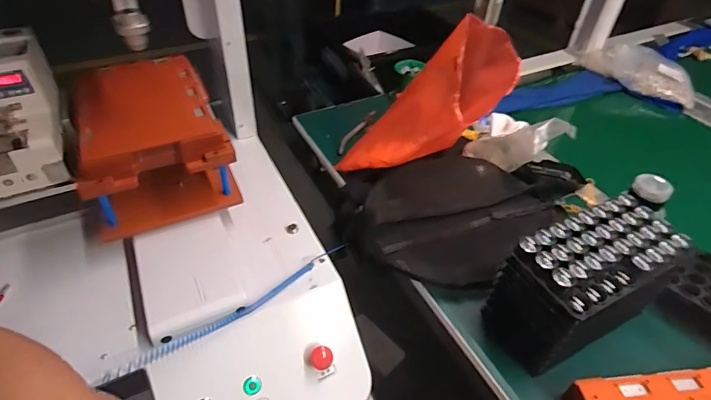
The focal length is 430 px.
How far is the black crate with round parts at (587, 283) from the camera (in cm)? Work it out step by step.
Edges: (492, 335), (671, 224)
Physical size ≈ 25.0 cm
Size in the image = sqrt((671 - 492)^2 + (335 - 224)^2) = 211 px
Depth = focal length * physical size / size in the image = 430 * 25.0 / 211 = 50.9 cm
